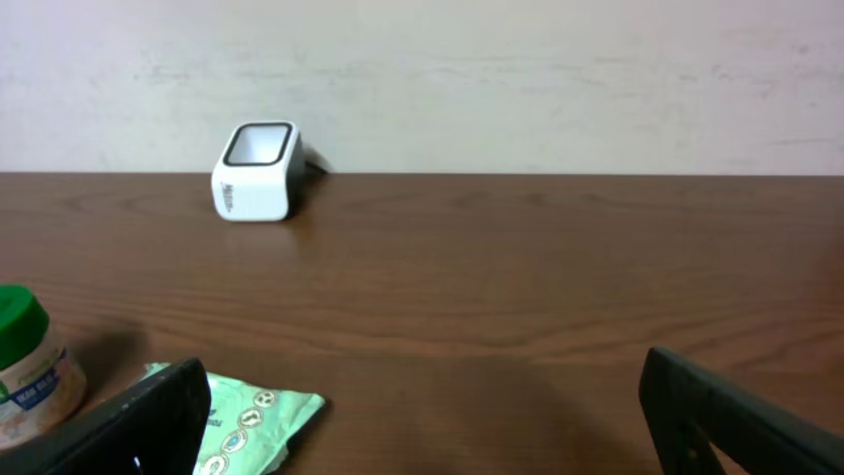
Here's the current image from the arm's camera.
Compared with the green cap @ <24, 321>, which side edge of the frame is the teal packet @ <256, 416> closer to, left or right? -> right
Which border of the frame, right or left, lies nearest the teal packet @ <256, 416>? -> left
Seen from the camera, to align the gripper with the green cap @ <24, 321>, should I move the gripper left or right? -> left
